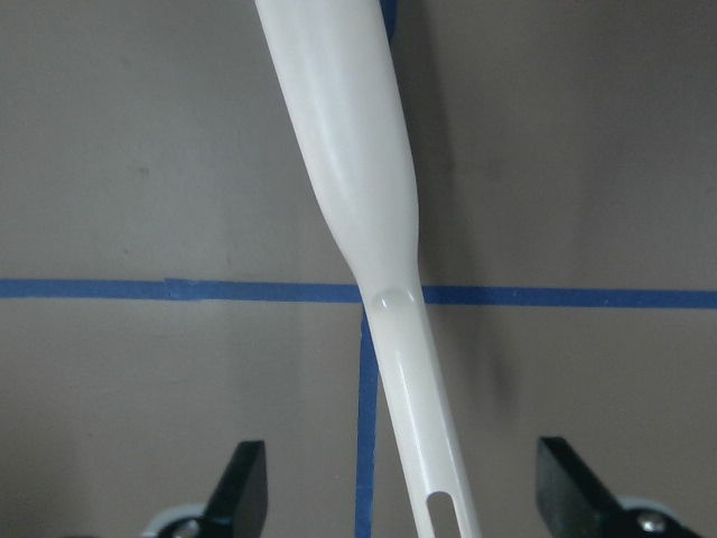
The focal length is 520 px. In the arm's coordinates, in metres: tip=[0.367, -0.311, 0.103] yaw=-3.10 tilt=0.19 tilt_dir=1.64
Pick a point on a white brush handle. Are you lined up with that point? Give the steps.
White brush handle: at (327, 44)
Going straight down, the gripper lands at: (392, 398)
Offset right in the picture ≈ -0.020 m
Offset up in the picture ≈ 0.125 m
Picture right, in the arm's axes = (cos(yaw), sin(yaw)) = (cos(-3.10), sin(-3.10)) = (-0.999, -0.042)
Picture up, in the arm's axes = (-sin(yaw), cos(yaw)) = (0.042, -0.999)
Move = offset right * picture right + offset up * picture up = -0.020 * (-0.999, -0.042) + 0.125 * (0.042, -0.999) = (0.025, -0.124) m
Target = tip + move = (0.367, -0.311) + (0.025, -0.124) = (0.392, -0.435) m
Length of the move = sqrt(0.025^2 + (-0.124)^2) = 0.126 m
Lined up (within 0.02 m)? 0.126 >= 0.02, so no
